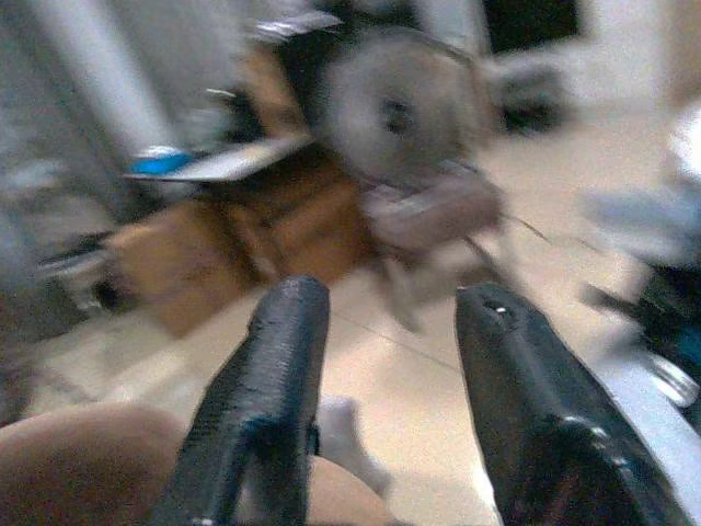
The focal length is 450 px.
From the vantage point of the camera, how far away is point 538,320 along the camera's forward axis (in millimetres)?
77

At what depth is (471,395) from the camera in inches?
3.55

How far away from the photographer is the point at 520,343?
72mm

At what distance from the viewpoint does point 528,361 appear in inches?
2.75

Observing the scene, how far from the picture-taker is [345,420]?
0.906 meters
